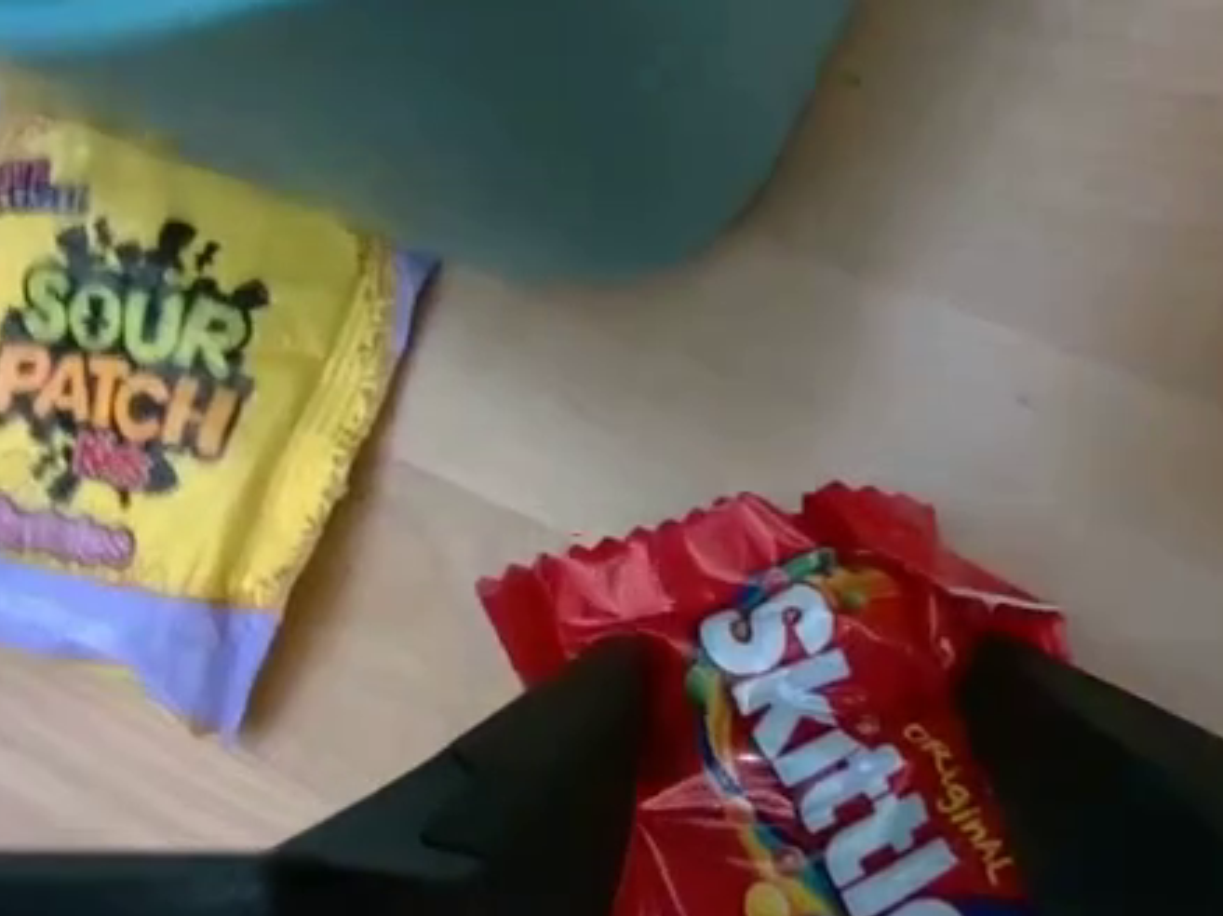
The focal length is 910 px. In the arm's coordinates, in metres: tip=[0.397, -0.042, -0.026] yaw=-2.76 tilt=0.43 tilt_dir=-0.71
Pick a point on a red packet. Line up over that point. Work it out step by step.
Red packet: at (825, 755)
Spot straight below the gripper: (814, 661)
Offset right in the picture ~ 0.004 m
Offset up in the picture ~ -0.006 m
Picture right, in the arm's axes = (cos(yaw), sin(yaw)) = (cos(-2.76), sin(-2.76)) = (-0.928, -0.372)
Picture up, in the arm's axes = (-sin(yaw), cos(yaw)) = (0.372, -0.928)
Move = offset right * picture right + offset up * picture up = 0.004 * (-0.928, -0.372) + (-0.006) * (0.372, -0.928) = (-0.006, 0.004) m
Target = tip + move = (0.397, -0.042) + (-0.006, 0.004) = (0.391, -0.038) m
Length of the move = sqrt((-0.006)**2 + 0.004**2) = 0.007 m
Lined up already (within 0.02 m)? 0.007 < 0.02, so yes
